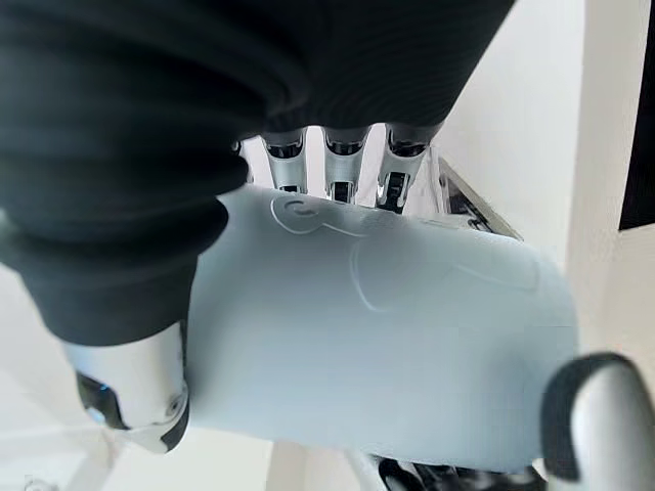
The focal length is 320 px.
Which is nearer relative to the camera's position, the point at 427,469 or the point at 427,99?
the point at 427,99

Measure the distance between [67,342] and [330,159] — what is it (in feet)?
0.391

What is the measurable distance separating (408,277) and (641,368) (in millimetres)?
550

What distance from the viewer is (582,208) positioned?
280 mm

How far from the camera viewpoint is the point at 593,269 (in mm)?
312

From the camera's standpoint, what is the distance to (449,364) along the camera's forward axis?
0.096 metres

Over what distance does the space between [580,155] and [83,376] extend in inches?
13.38

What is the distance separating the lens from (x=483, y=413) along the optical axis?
96mm

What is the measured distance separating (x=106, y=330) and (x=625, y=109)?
34.0cm

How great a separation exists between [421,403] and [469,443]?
19mm

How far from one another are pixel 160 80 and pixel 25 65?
15 millimetres

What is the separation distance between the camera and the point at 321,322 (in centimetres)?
9.5

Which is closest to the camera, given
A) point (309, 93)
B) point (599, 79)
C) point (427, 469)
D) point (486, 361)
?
point (309, 93)

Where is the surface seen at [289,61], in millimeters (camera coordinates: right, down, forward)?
(-4, -35, 56)

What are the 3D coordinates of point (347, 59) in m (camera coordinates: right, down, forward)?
(0.007, -0.040, 0.063)

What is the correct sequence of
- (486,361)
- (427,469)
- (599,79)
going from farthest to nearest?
(599,79) → (427,469) → (486,361)

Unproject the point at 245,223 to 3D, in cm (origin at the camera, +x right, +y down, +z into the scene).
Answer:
(-2.2, -1.3, 10.4)

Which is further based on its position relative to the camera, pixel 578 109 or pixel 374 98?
pixel 578 109

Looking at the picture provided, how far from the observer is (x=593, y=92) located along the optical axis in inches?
9.05

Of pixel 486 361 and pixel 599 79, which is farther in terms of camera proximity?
pixel 599 79

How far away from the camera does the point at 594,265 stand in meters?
0.310

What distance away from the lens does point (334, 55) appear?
61mm

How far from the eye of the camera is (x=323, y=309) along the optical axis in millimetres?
96
